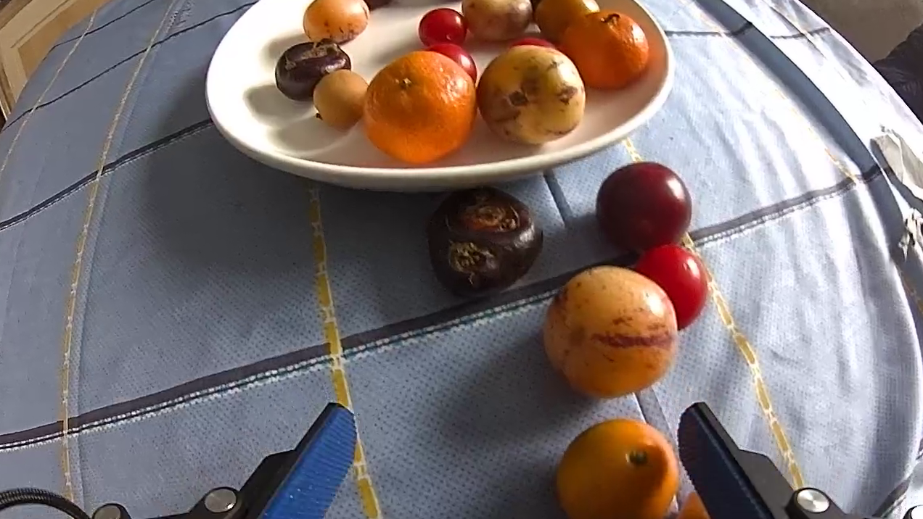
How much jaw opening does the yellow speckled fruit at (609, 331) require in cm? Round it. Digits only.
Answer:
4
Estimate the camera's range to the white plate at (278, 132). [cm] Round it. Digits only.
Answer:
19
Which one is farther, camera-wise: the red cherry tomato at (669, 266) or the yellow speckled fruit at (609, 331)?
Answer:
red cherry tomato
